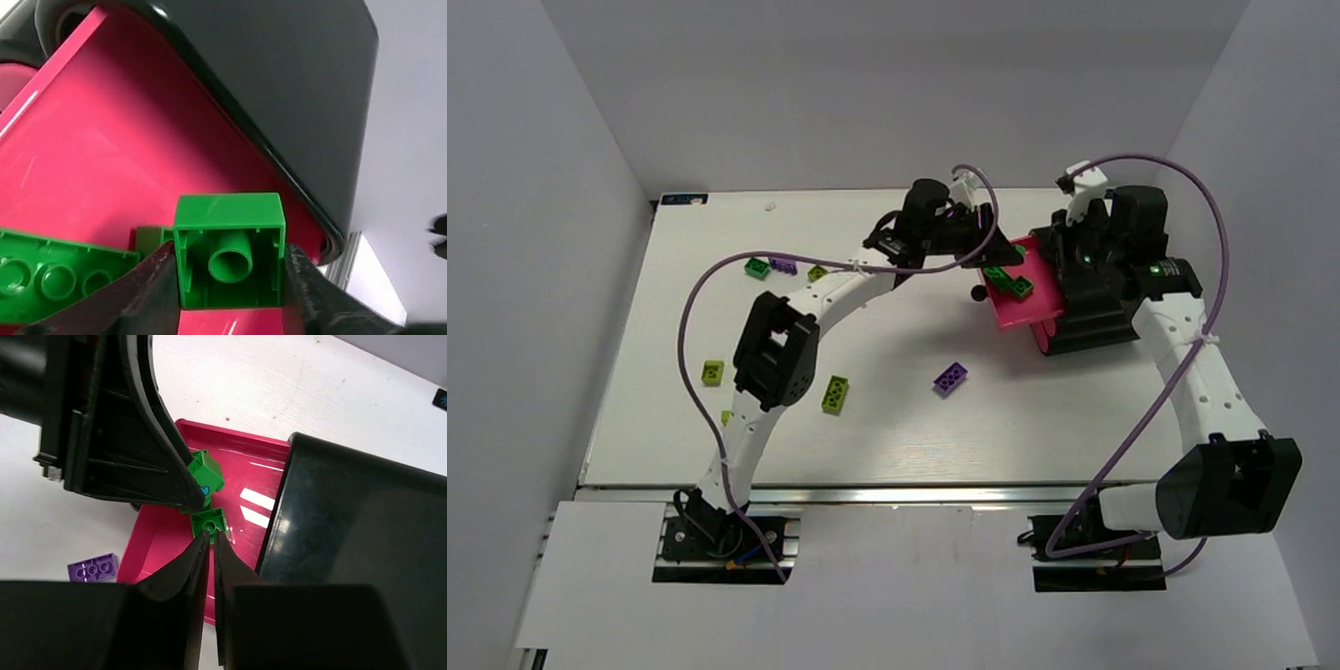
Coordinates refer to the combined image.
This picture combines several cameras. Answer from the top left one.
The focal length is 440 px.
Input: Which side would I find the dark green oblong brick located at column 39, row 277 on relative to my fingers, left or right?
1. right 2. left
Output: 2
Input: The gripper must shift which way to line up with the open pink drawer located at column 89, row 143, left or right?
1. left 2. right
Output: 1
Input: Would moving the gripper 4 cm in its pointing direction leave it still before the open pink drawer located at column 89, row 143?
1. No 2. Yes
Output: 2
